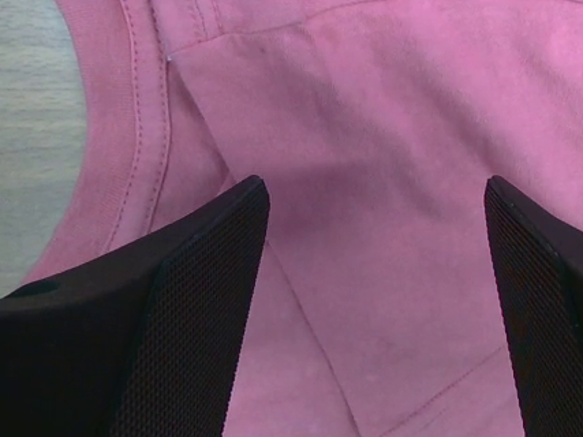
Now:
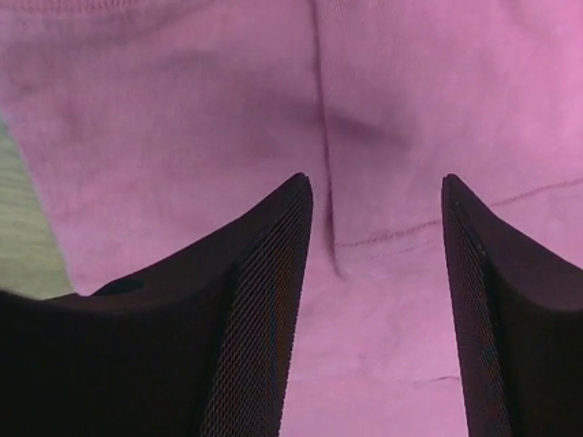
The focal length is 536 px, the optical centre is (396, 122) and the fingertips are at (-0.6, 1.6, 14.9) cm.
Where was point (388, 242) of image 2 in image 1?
[406, 426]
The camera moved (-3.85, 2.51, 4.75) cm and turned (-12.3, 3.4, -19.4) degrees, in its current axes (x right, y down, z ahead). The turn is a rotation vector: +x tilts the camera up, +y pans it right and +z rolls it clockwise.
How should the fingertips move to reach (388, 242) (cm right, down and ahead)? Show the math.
Match in image 1: (406, 426)
Lens distortion: small
Without the rotation = (406, 426) rotated by (12.3, -3.4, 19.4) degrees = (300, 274)
Shift in x = 300 - 388 = -88 px
Pixels from centre = 300 - 396 = -96 px
Depth = (focal length · move right - pixels from centre · move ahead) / shift = (536 · (-3.85) - (-96) · 4.75) / (-88) = (-2063.6 - (-456)) / (-88) = -1607.6 / (-88) = 18.3 cm
Right of the camera = (x - centre x) · depth / focal length = (388 - 396) · 18.3 / 536 = -0.3 cm
Down from the camera = (y - centre y) · depth / focal length = (242 - 122) · 18.3 / 536 = 4.1 cm
Offset = (right, down, depth) - fingertips = (-0.3, 4.1, 18.3) - (-0.6, 1.6, 14.9) = (0.3, 2.5, 3.4) cm
Would closing now pinch that exact spot? no
